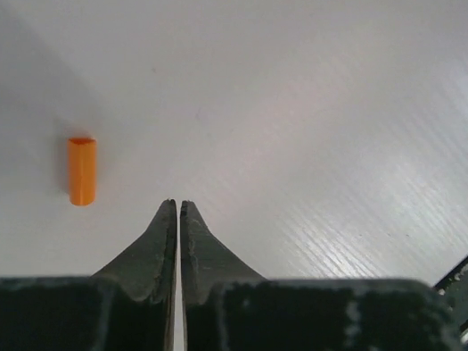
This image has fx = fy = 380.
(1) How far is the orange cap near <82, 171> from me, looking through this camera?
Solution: around 17.7 cm
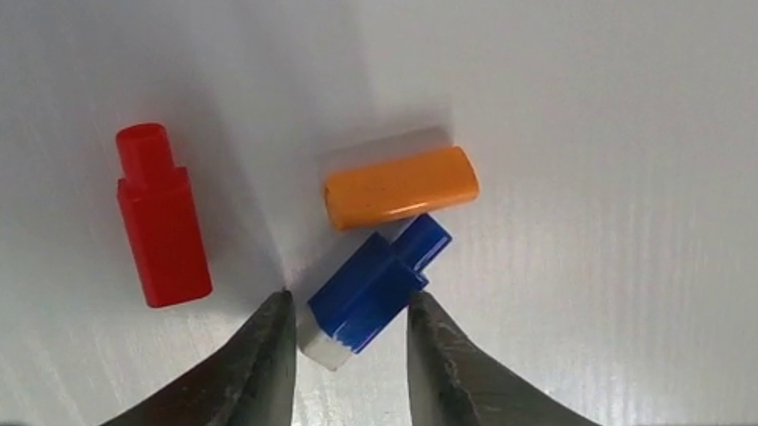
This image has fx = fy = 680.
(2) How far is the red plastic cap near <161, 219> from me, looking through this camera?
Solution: around 12.3 cm
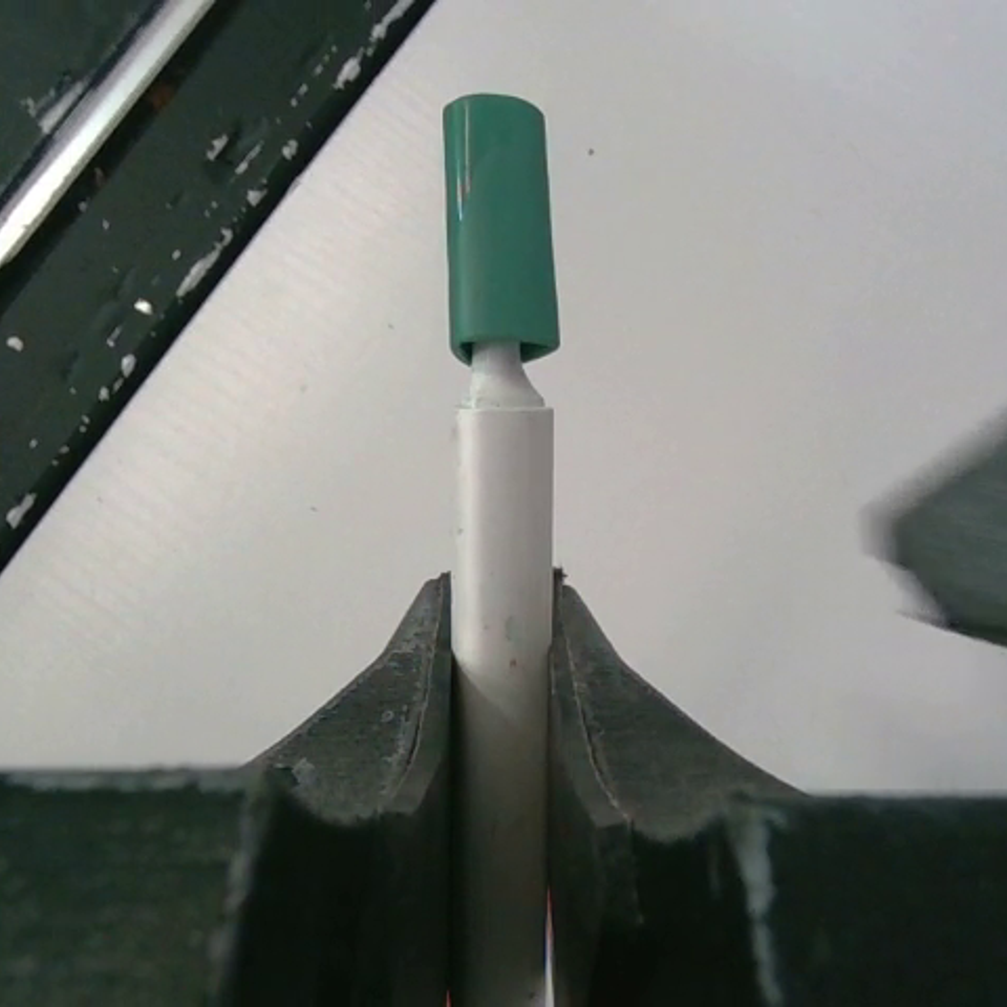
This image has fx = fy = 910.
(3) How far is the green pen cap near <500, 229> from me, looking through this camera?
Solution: around 10.2 cm
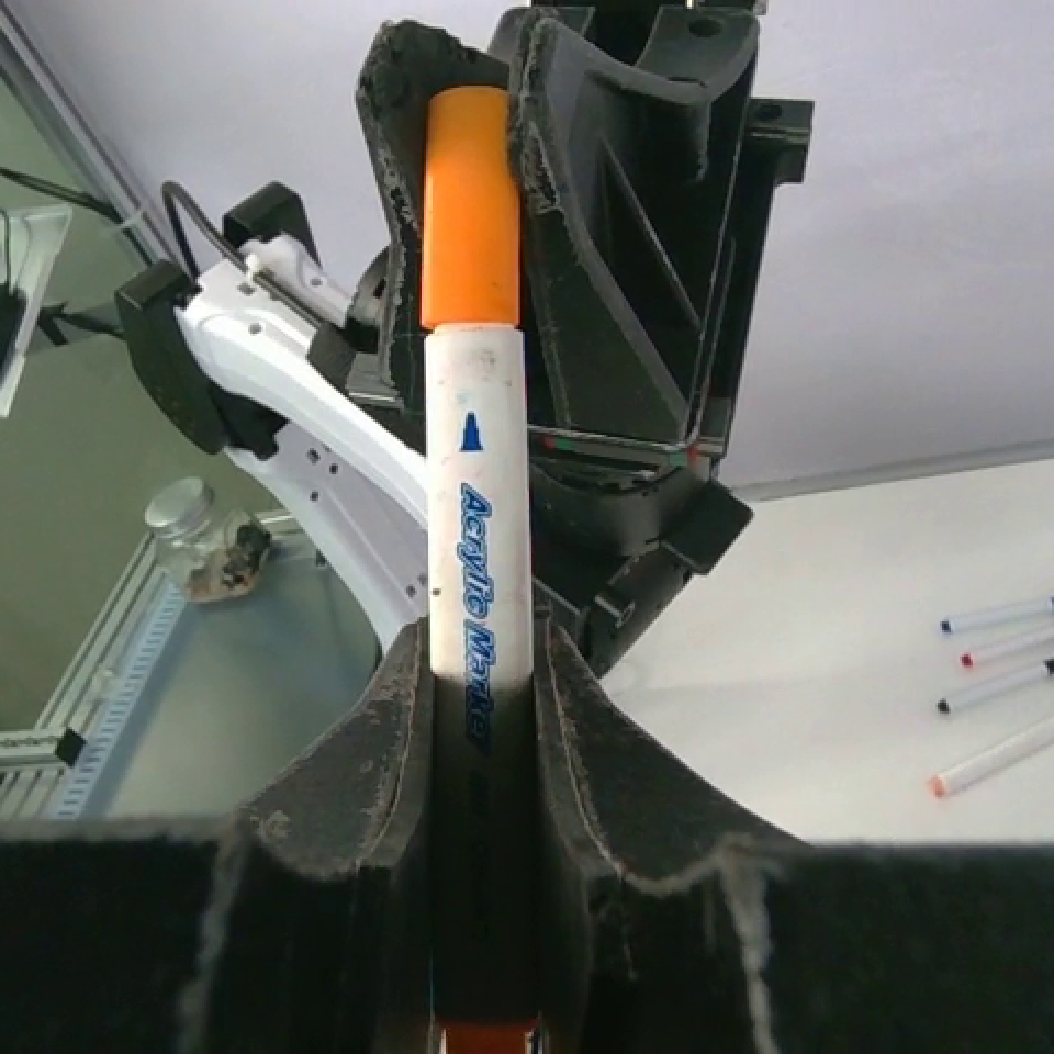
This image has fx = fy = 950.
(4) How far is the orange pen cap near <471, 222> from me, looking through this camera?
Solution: around 12.2 cm
